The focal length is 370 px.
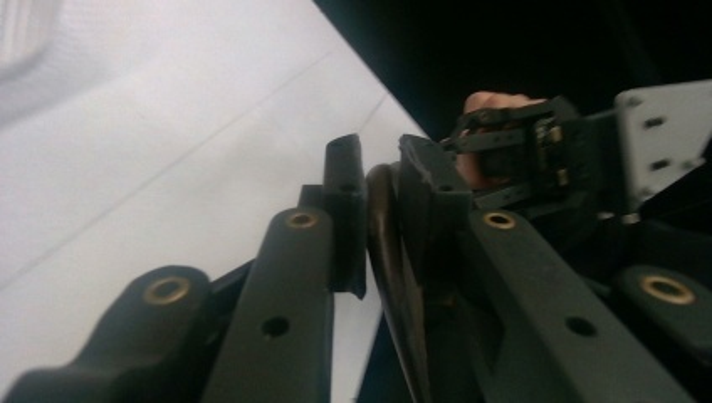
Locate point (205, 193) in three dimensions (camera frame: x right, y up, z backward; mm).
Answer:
(-102, 5, -246)

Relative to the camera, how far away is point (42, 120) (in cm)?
19.4

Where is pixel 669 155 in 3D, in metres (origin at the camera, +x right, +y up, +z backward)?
(0.167, 0.025, -0.193)

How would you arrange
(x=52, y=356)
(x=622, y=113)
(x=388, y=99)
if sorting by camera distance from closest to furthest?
(x=52, y=356) < (x=622, y=113) < (x=388, y=99)

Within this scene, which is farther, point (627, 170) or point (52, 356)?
point (627, 170)

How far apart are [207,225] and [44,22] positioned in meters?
0.14

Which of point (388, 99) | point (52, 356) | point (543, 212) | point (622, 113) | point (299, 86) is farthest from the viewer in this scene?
point (388, 99)

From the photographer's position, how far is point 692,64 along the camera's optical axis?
3.546 ft

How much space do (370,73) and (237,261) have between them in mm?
378

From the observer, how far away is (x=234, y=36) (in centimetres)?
34.1

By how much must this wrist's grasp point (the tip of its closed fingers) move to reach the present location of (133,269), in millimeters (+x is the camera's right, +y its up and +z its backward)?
(-124, -41, -86)

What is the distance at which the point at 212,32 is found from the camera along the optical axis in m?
0.32

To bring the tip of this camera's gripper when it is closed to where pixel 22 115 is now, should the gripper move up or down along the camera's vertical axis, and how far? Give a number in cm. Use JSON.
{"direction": "up", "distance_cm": 4.1}

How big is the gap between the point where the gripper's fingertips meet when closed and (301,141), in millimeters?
249

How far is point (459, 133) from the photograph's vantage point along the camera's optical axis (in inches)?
8.78

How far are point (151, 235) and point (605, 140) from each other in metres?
0.26

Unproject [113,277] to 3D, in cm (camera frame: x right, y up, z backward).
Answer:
(-12.5, -3.9, -18.6)

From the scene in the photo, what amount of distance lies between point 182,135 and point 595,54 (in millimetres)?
1261

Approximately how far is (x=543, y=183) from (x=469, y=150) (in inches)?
2.14

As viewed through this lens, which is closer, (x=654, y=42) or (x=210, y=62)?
(x=210, y=62)

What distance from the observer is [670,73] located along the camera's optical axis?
1.10 metres

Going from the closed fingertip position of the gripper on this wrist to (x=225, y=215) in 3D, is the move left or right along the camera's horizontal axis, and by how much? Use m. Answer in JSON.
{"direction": "left", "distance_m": 0.094}

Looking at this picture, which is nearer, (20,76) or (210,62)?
(20,76)

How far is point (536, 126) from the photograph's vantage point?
22.7cm

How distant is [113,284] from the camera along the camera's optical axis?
0.605 feet

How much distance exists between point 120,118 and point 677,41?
56.24 inches

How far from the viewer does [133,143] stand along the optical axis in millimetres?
225
